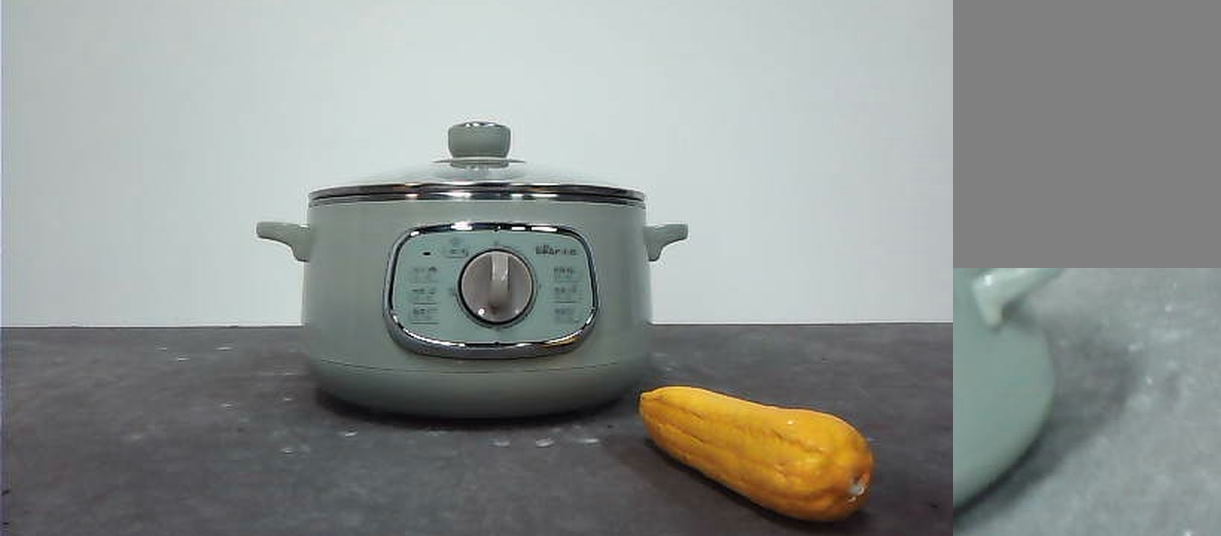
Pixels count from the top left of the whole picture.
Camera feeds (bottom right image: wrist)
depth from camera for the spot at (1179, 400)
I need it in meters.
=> 0.433
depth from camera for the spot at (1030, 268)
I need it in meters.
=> 0.333
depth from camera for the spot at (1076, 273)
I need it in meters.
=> 0.723
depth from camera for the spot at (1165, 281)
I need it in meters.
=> 0.646
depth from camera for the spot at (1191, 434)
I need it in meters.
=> 0.391
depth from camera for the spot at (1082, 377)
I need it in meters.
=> 0.492
